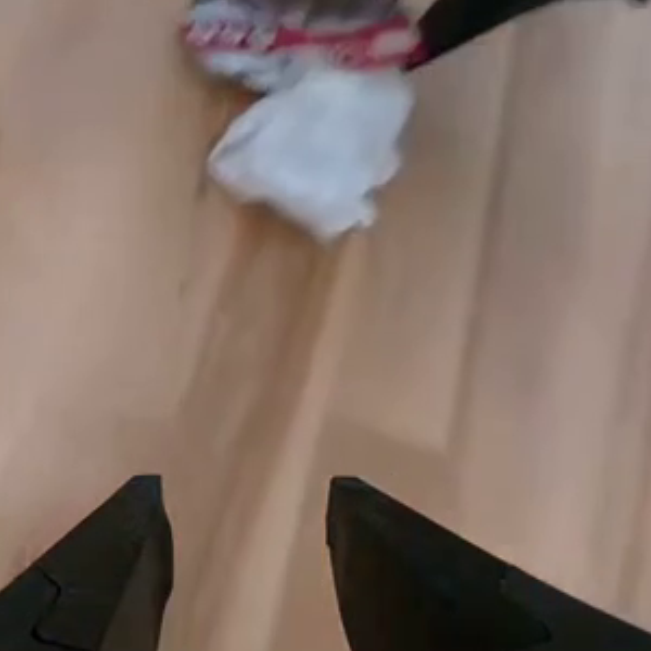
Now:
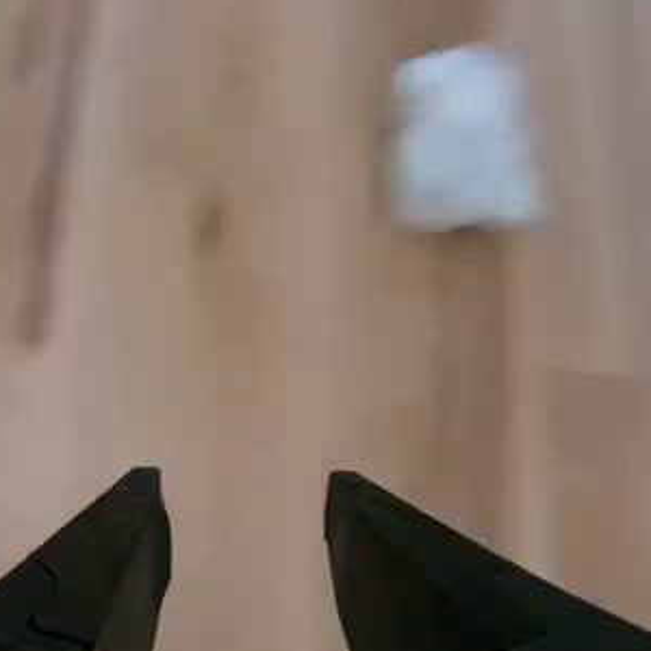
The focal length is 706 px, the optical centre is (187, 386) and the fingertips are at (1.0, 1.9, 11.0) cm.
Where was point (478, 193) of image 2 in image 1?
[321, 208]
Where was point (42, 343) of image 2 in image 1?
out of view
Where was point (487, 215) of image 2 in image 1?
[320, 224]
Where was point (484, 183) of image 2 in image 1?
[332, 201]
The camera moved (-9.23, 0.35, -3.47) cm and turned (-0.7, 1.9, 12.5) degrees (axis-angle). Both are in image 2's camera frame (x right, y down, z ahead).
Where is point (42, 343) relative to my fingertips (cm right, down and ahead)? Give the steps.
Match in image 1: out of view, so can't triangulate
Depth by eye ≈ 22.3 cm
Right of the camera = (x − centre x) × depth / focal length = (42 − 187) × 22.3 / 706 = -4.6 cm
Down from the camera = (y − centre y) × depth / focal length = (343 − 386) × 22.3 / 706 = -1.4 cm
From the fingertips = (right, down, depth) − fingertips = (-4.6, -1.4, 22.3) − (1.0, 1.9, 11.0) = (-5.6, -3.3, 11.3) cm
Between the fingers? no
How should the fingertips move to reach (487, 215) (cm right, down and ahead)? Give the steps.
Match in image 1: (320, 224)
Lens distortion: small
Without the rotation = (320, 224) rotated by (0.7, -1.9, -12.5) degrees = (257, 193)
Disparity in x = 257 − 487 = -230 px
Pixels from centre = 257 − 187 = 70 px
Depth = (focal length × move right − pixels from centre × move ahead) / disparity = (706 × (-9.23) − 70 × (-3.47)) / (-230) = (-6516.38 − (-242.9)) / (-230) = -6273.48 / (-230) = 27.3 cm
Right of the camera = (x − centre x) × depth / focal length = (487 − 187) × 27.3 / 706 = 11.6 cm
Down from the camera = (y − centre y) × depth / focal length = (215 − 386) × 27.3 / 706 = -6.6 cm
From the fingertips = (right, down, depth) − fingertips = (11.6, -6.6, 27.3) − (1.0, 1.9, 11.0) = (10.6, -8.5, 16.3) cm
Between the fingers? no
